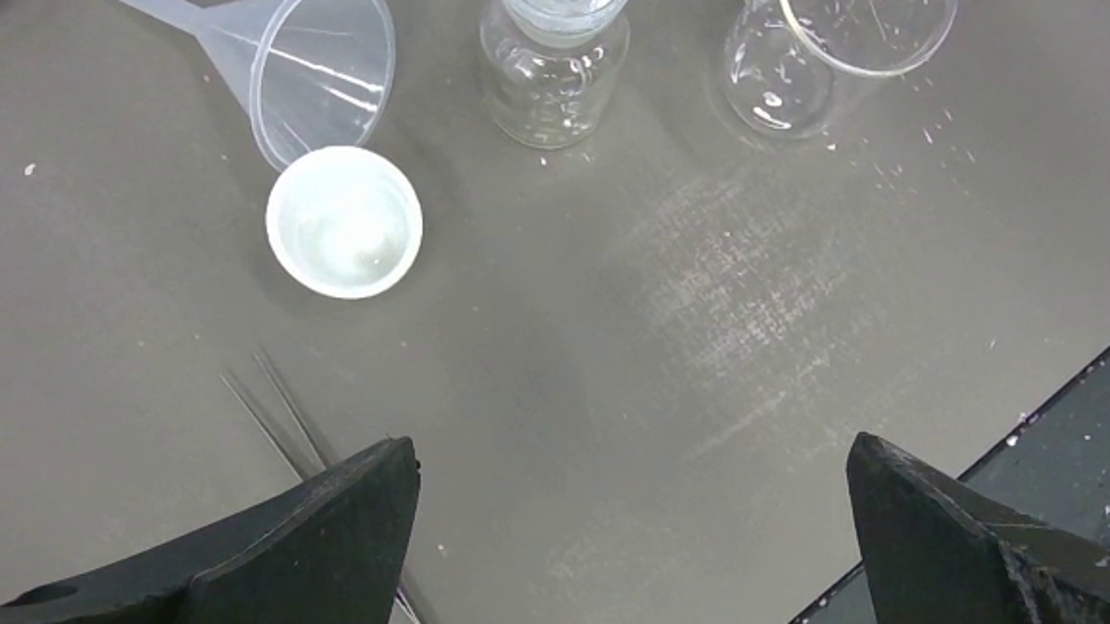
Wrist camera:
Would you mind estimating how wide the round dish is?
Options: 10.7 cm | 4.5 cm | 6.9 cm | 2.9 cm
4.5 cm
What's the as-the-crow-flies distance from the stoppered little flask at (557,14) to the small funnel at (308,43)?
Options: 37.6 cm | 18.8 cm | 9.4 cm | 75.0 cm
9.4 cm
I'd like the distance from the camera to the black base rail.
Options: 30.0 cm | 56.5 cm | 15.9 cm
30.0 cm
